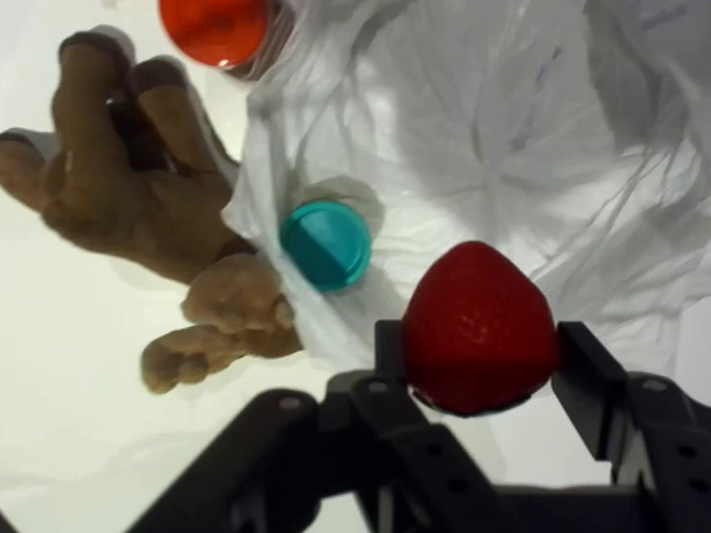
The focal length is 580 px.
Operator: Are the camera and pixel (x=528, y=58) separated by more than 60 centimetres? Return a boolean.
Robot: false
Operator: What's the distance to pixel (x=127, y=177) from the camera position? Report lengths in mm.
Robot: 284 millimetres.
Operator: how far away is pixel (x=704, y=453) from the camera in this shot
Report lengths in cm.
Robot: Its depth is about 9.3 centimetres.
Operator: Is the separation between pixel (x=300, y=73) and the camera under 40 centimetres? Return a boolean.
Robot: true
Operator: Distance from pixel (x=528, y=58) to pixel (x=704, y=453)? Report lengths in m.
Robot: Just about 0.291 metres.
